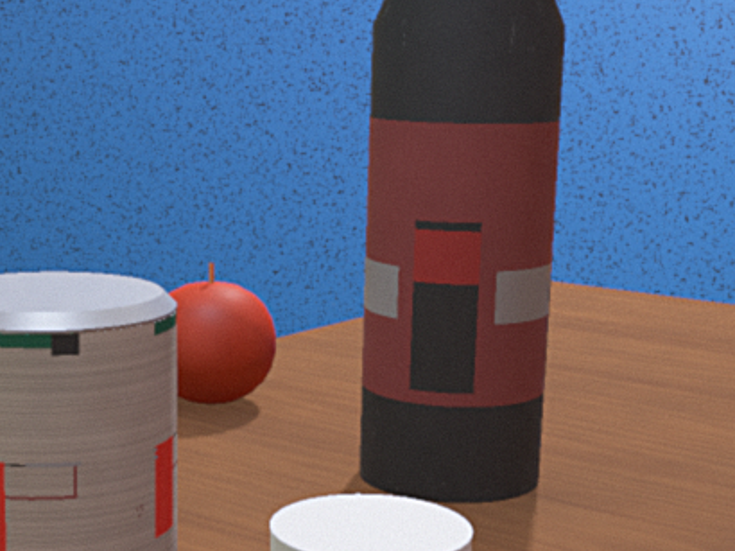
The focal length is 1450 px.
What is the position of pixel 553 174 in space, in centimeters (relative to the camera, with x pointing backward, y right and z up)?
(-58.0, 7.3, 3.9)

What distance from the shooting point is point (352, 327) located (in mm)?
926

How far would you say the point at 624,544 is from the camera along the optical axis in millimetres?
539

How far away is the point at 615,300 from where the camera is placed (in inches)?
41.23

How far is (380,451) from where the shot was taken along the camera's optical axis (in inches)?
23.23

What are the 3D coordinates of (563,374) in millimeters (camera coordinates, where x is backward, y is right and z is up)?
(-813, 109, -55)

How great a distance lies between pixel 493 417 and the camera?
0.576 m

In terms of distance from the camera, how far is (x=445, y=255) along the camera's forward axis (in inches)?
22.19

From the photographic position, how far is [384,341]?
0.583 meters

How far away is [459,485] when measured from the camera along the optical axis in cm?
57.8

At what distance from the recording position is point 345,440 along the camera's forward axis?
26.17 inches
